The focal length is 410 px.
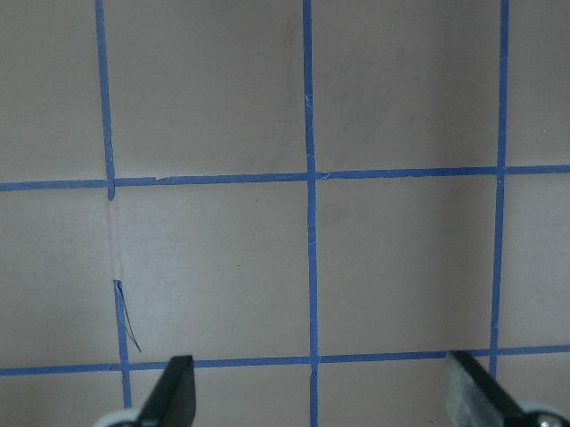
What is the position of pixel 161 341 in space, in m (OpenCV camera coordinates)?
(-0.163, 0.166, 0.538)

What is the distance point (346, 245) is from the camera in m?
0.528

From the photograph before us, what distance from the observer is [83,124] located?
1.642ft

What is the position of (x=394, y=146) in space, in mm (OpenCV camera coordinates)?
(133, -83, 513)

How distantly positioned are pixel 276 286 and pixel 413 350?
0.663 feet

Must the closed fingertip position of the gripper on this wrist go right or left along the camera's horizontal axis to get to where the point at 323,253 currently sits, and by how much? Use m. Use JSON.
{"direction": "right", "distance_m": 0.035}

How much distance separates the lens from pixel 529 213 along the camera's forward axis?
20.80 inches

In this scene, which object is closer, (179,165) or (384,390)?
(179,165)

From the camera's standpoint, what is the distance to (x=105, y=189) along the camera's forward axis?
1.677 feet

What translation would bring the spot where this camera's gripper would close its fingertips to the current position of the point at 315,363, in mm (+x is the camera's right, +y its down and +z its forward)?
(26, 140, 387)

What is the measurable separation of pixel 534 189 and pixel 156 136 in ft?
1.569

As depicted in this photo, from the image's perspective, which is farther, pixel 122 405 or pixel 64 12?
pixel 122 405

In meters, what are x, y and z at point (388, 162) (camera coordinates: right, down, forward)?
(0.127, -0.064, 0.516)

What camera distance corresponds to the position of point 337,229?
1.722 ft

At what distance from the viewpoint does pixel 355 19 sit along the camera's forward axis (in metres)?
0.492

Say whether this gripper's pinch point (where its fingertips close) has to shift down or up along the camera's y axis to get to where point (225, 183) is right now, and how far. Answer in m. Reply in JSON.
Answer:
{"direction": "up", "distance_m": 0.095}

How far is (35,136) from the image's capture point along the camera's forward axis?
501mm

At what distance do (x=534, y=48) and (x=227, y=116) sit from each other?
1.258 feet

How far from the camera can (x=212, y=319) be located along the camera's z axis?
0.536m

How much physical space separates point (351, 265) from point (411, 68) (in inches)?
9.97

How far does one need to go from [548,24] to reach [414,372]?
46.9 cm

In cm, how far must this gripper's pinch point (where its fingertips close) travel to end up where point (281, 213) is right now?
36.5

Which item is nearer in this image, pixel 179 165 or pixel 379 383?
pixel 179 165

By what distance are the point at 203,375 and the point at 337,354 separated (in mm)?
178

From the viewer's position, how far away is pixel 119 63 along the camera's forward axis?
49.2 cm
